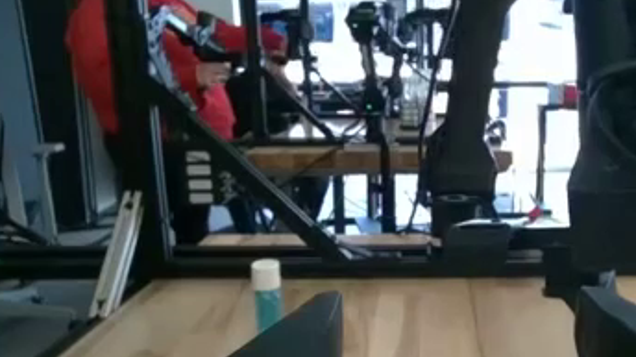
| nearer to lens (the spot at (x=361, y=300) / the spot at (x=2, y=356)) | The spot at (x=361, y=300) |
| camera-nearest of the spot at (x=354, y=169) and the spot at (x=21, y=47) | The spot at (x=354, y=169) |
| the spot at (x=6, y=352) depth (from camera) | 8.2 ft |
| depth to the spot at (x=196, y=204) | 6.2 ft |
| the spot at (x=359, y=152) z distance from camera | 5.7 ft |
